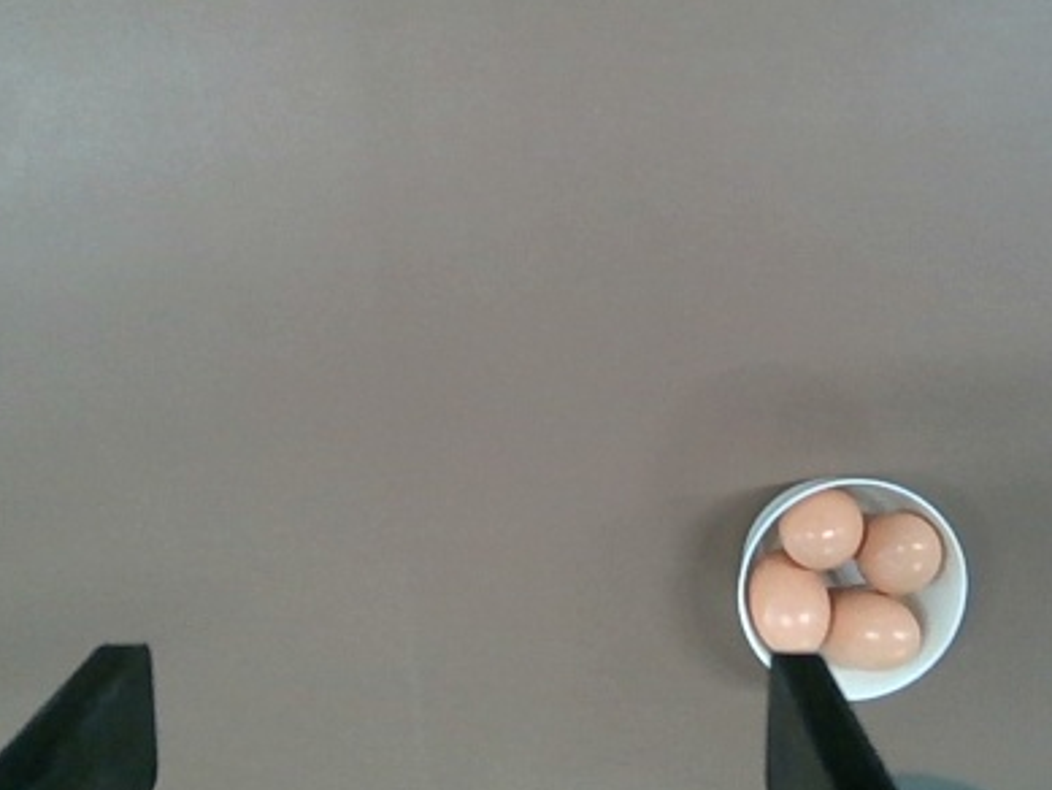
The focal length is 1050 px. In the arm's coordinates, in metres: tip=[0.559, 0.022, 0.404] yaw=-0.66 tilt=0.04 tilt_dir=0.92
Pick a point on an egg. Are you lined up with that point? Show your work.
Egg: pixel (823, 526)
Spot straight below the gripper: (513, 350)
Error right in the image ≈ 0.157 m
Error up in the image ≈ -0.087 m
Image right, in the arm's axes = (cos(yaw), sin(yaw)) = (cos(-0.66), sin(-0.66)) = (0.790, -0.613)
Image up, in the arm's axes = (-sin(yaw), cos(yaw)) = (0.613, 0.790)
Move = error right × image right + error up × image up = 0.157 × (0.790, -0.613) + (-0.087) × (0.613, 0.790) = (0.071, -0.165) m
Target = tip + move = (0.559, 0.022) + (0.071, -0.165) = (0.630, -0.143) m
Distance to move = √(0.071² + (-0.165)²) = 0.180 m
Lined up (within 0.02 m)? 0.180 ≥ 0.02, so no
